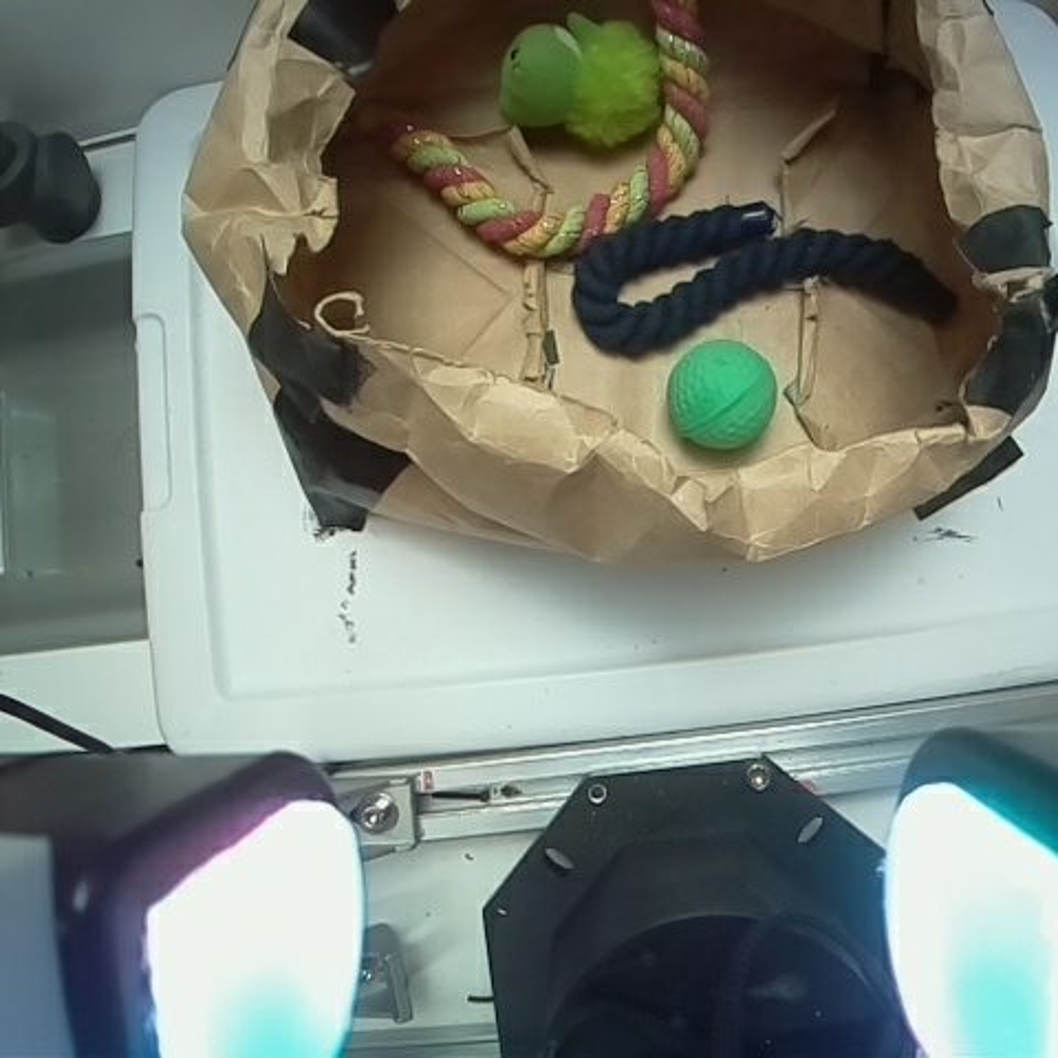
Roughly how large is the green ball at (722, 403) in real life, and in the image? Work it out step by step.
True size ~ 4.0 cm
Opposite edges: (722, 340), (722, 448)
Apparent size = 448 - 340 = 108 px
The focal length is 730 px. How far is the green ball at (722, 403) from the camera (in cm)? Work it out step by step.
Distance from the camera = focal length * true size / apparent size = 730 * 4.0 / 108 = 27.0 cm
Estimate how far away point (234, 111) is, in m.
0.201
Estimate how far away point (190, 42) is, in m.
0.295
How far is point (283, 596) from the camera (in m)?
0.295
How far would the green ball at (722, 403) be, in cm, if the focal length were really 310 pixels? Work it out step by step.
Distance from the camera = focal length * true size / apparent size = 310 * 4.0 / 108 = 11.5 cm
